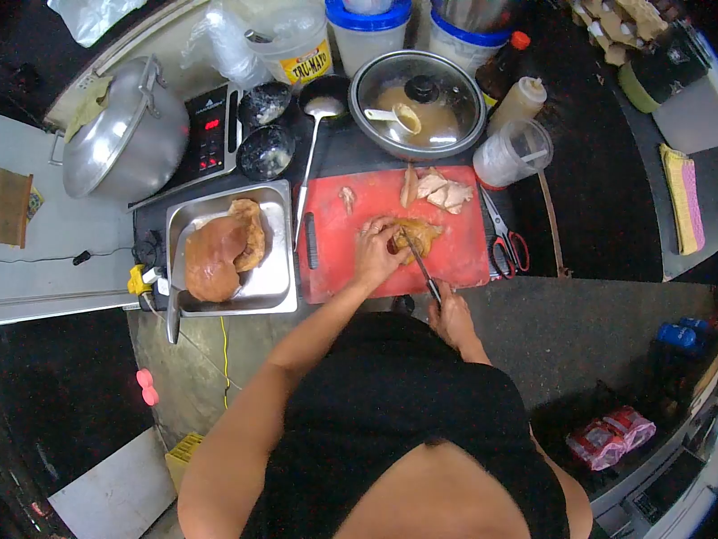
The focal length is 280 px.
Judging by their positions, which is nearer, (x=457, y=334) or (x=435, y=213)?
(x=457, y=334)

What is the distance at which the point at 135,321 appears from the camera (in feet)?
4.655

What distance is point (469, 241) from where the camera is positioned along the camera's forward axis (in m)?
0.540

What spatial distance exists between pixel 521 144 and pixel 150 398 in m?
2.368

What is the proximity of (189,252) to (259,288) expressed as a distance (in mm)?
179

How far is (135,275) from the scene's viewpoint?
21.79 inches

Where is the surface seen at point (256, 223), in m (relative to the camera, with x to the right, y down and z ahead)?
(-0.217, -0.098, 0.551)

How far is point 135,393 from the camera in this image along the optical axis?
54.79 inches

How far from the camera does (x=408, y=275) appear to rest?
1.790 feet

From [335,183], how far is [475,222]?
1.009 ft

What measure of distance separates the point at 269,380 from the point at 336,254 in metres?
0.316

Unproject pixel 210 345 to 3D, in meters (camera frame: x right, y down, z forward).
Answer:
(-0.845, 0.429, 1.362)

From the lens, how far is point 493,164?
1.473 feet

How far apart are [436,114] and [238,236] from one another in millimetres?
537

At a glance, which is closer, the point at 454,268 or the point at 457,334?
the point at 457,334

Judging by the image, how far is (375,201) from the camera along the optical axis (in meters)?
0.559

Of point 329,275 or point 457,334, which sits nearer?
point 457,334

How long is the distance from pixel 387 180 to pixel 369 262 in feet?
0.663

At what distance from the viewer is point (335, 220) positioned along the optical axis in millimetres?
564

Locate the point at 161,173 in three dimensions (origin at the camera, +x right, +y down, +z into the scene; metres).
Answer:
(-0.459, -0.229, 0.495)

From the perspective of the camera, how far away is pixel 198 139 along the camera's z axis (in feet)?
1.742
